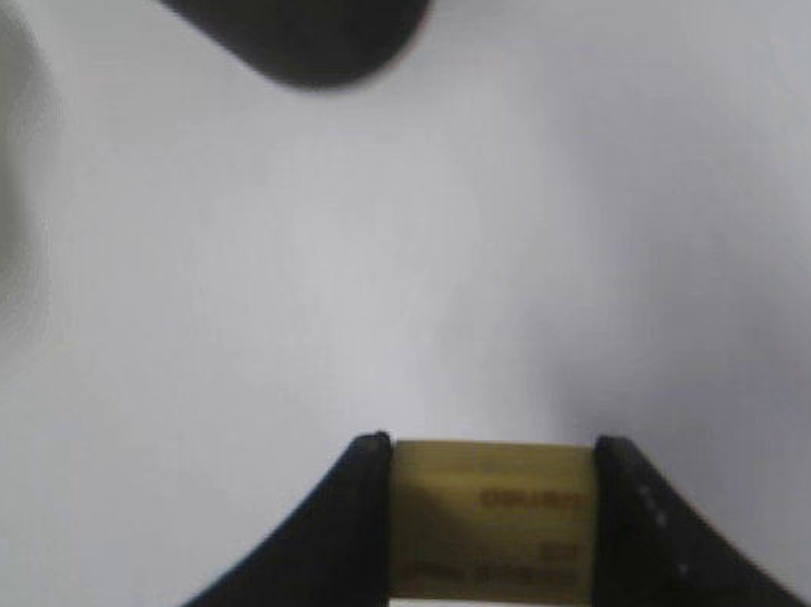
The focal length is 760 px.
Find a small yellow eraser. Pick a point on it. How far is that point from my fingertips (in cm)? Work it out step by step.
Where the fingertips would meet: pixel (491, 512), depth ≈ 12.0 cm
Small yellow eraser: pixel (493, 518), depth ≈ 10.4 cm
Ahead = object depth − fingertip depth = 10.4 − 12.0 = -1.6 cm
Right of the fingertips ≈ 0.0 cm
Down from the fingertips ≈ -0.4 cm
Straight-line distance = √(ahead² + right² + down²) = √((-1.6)² + 0.0² + (-0.4)²) = 1.6 cm
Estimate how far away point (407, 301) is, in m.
0.236
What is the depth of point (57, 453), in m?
0.253
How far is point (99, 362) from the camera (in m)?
0.250
